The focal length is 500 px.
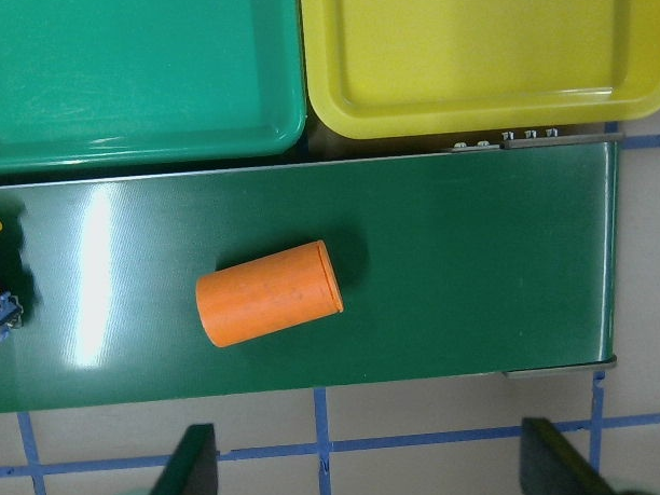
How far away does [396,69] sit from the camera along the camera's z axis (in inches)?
14.50

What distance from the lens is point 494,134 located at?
0.37 meters

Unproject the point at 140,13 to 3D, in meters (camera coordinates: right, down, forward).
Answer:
(-0.133, -0.165, 0.354)

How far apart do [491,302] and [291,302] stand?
136 millimetres

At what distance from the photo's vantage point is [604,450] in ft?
1.46

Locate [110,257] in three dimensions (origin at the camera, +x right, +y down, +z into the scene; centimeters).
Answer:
(-14.1, 0.6, 32.2)

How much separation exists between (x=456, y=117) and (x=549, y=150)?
0.07 m

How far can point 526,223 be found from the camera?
326 millimetres

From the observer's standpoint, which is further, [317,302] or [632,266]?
[632,266]

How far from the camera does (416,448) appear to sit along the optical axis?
17.15 inches

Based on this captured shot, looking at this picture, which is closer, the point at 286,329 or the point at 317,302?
the point at 317,302

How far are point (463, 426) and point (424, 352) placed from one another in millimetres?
137

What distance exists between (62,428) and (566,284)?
0.41m

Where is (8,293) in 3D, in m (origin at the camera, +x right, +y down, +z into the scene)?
(-0.204, 0.029, 0.315)

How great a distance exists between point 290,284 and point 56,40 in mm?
247

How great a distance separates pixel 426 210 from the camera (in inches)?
12.68

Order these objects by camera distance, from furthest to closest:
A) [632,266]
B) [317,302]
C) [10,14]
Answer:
[632,266] → [10,14] → [317,302]

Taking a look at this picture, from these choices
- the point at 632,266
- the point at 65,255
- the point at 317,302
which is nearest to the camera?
the point at 317,302

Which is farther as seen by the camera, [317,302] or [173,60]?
[173,60]

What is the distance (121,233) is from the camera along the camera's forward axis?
1.048ft

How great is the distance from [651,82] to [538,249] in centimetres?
15.2

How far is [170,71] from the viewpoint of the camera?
362 mm

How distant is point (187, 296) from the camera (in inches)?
12.96
